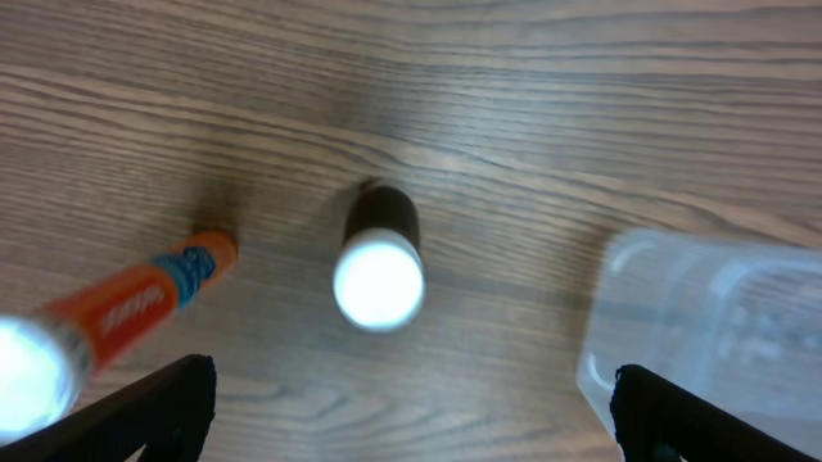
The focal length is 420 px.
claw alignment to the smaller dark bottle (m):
left: 0.01 and up: 0.00
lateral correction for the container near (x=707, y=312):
right
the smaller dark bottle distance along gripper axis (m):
0.04
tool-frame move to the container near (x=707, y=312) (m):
right: 0.19, down: 0.09 and forward: 0.14
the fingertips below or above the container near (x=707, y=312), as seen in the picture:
below
